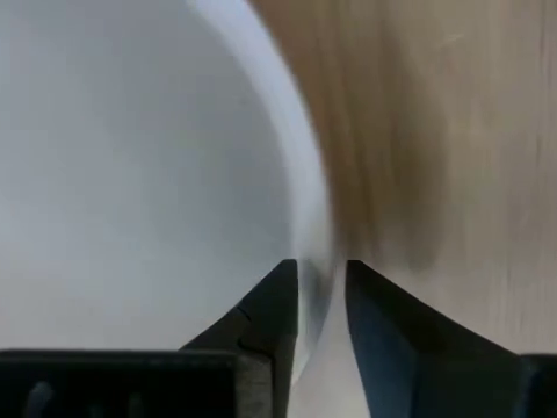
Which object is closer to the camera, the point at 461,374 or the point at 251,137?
the point at 461,374

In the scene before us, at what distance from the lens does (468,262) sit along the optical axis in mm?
106

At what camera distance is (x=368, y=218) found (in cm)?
10.7

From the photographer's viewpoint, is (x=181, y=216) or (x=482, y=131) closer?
(x=482, y=131)

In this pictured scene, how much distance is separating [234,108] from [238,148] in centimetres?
1.1

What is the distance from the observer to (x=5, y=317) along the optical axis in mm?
139

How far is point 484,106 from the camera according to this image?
0.09m

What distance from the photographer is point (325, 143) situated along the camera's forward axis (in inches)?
4.04

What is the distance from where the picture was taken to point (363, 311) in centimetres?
8.4

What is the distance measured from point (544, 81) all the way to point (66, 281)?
154mm

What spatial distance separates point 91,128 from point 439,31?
0.10 m

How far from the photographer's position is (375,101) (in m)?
0.10

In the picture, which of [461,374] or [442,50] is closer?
[461,374]

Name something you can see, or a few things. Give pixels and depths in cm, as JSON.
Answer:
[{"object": "cream plate", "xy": [92, 163], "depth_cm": 11.5}]

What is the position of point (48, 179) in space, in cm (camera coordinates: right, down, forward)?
(-7.2, -0.9, 11.8)

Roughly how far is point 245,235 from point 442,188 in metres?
0.06

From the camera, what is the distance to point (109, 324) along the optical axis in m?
0.13

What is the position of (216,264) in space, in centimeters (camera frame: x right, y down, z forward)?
(-2.0, 1.7, 11.9)
